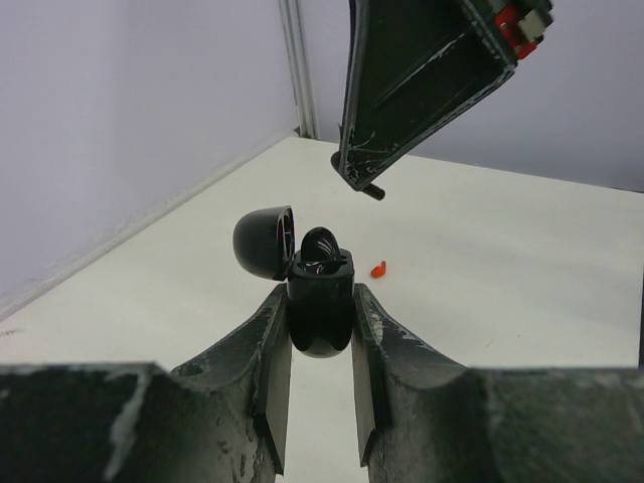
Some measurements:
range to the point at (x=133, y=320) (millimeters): 500
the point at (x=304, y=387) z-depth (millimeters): 397
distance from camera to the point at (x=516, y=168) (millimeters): 754
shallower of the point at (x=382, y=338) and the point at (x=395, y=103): point at (x=382, y=338)
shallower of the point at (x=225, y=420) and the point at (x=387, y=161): point at (x=225, y=420)
